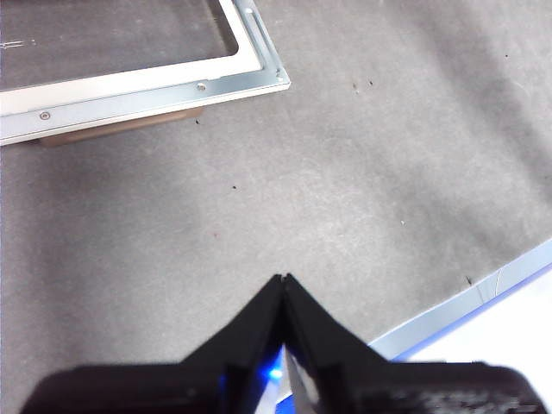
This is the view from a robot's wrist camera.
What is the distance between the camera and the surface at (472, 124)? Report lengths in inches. 20 in
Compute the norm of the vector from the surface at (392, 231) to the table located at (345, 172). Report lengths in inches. 3 in
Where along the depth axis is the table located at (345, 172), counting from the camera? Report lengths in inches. 16 in
